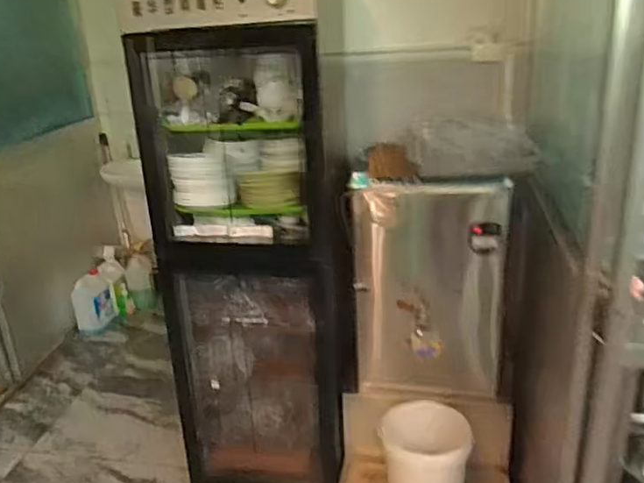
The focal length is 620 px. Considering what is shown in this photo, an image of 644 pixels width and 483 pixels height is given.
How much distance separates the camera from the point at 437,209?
252.8 cm

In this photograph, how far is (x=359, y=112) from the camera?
185.4cm

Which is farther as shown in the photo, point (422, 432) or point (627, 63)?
point (422, 432)

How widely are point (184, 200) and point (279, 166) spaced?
278 mm

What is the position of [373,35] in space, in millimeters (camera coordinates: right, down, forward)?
(144, -581, 1775)

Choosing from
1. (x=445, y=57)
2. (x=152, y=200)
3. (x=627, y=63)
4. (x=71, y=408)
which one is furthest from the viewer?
(x=71, y=408)

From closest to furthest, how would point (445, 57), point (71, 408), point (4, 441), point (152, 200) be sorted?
point (152, 200)
point (445, 57)
point (4, 441)
point (71, 408)

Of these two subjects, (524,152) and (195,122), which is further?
(195,122)

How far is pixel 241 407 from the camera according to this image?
190.2 centimetres

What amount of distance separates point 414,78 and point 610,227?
94.2 cm

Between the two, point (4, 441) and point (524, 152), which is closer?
point (524, 152)

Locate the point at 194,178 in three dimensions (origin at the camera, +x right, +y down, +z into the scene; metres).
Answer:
(-0.347, -0.172, 1.681)

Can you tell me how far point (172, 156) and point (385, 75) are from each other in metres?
0.658

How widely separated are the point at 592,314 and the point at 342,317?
30.53 inches

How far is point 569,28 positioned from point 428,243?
3.667 feet

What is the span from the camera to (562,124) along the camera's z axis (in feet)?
5.553

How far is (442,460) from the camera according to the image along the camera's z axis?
1534 millimetres

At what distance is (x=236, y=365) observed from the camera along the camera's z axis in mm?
1768

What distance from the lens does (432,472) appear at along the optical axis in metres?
1.540

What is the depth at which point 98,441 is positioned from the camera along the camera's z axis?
2352 mm

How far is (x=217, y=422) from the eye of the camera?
1.970 metres

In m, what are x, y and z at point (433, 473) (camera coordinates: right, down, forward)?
(0.276, 0.578, 1.540)

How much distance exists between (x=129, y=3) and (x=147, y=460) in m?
1.591
